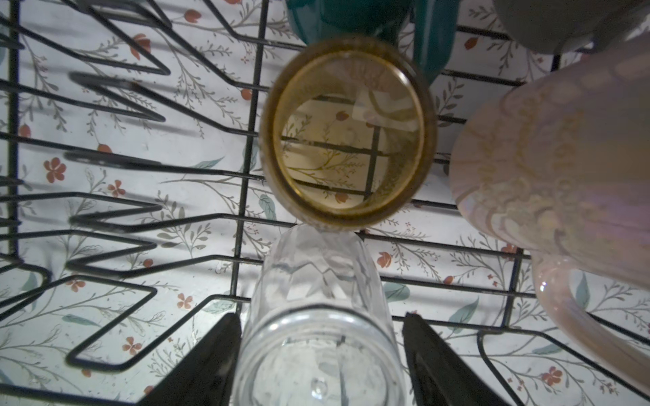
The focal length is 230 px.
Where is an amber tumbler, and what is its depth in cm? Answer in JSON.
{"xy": [348, 133], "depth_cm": 16.6}
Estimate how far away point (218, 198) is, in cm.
17.0
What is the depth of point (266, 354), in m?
0.08
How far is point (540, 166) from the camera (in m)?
0.09
